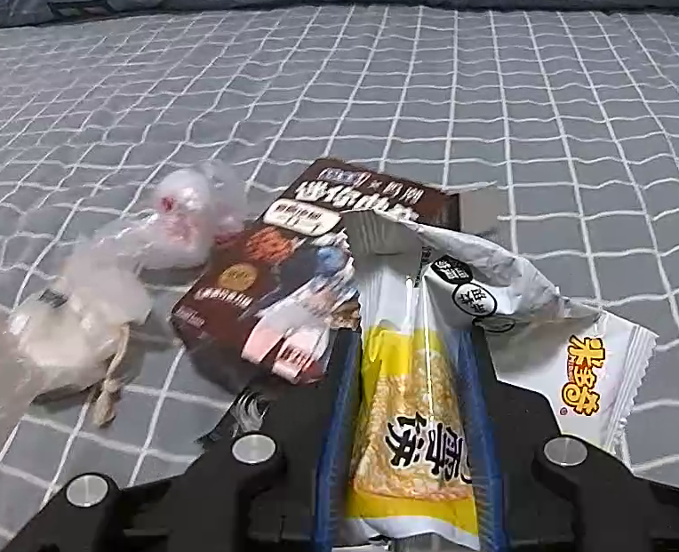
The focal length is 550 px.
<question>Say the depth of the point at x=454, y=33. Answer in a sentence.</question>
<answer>Looking through the camera, the point at x=454, y=33 is about 636 millimetres away.</answer>
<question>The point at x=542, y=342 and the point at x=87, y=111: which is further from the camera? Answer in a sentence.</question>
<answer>Depth comparison of the point at x=542, y=342 and the point at x=87, y=111: the farther is the point at x=87, y=111.</answer>
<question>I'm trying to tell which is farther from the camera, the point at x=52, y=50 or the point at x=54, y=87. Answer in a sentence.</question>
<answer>Of the point at x=52, y=50 and the point at x=54, y=87, the more remote from the camera is the point at x=52, y=50.</answer>
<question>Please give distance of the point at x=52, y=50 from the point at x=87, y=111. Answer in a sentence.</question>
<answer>The estimated distance from the point at x=87, y=111 to the point at x=52, y=50 is 327 millimetres.</answer>
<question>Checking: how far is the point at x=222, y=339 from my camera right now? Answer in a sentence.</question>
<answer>The camera is separated from the point at x=222, y=339 by 249 millimetres.</answer>
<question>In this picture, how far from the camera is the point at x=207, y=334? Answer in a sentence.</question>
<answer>The point at x=207, y=334 has a depth from the camera of 253 millimetres.</answer>
